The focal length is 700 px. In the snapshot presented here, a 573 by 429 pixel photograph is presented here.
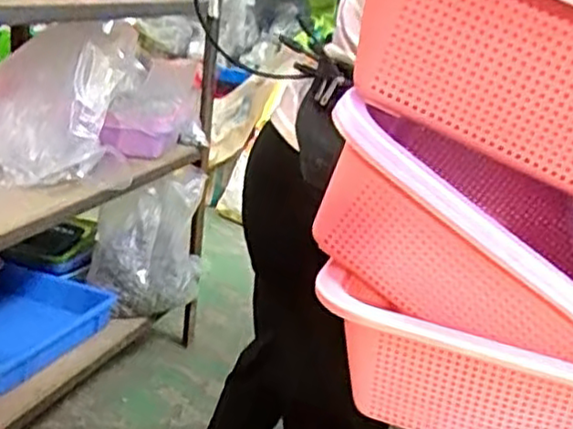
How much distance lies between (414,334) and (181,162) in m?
1.268

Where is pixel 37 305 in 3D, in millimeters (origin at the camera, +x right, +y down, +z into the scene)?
(-571, 208, 1612)

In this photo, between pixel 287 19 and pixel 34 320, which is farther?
pixel 287 19

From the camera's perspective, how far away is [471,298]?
337 millimetres

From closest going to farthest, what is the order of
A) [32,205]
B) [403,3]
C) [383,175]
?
[403,3] < [383,175] < [32,205]

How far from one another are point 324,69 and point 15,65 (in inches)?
34.31

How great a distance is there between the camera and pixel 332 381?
0.958 m

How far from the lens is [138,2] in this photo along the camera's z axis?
121.9cm

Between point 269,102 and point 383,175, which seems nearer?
point 383,175

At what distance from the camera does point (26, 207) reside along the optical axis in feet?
4.174

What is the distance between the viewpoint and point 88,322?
1.571 metres

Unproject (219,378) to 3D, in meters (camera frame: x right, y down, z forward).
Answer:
(-0.169, 0.412, 1.760)

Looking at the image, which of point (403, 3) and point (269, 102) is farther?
point (269, 102)

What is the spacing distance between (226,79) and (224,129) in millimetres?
192

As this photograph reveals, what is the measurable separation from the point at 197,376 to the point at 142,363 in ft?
0.470

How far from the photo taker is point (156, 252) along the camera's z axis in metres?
1.565

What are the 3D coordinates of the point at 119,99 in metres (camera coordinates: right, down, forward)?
(-0.348, -0.240, 1.457)

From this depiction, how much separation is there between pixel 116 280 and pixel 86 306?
86 millimetres

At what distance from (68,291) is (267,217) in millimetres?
899

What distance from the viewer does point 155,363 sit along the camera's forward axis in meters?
1.783

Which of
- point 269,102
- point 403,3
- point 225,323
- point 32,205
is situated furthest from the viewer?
point 269,102

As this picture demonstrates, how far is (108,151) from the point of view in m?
1.372

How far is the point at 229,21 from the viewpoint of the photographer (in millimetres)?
1444
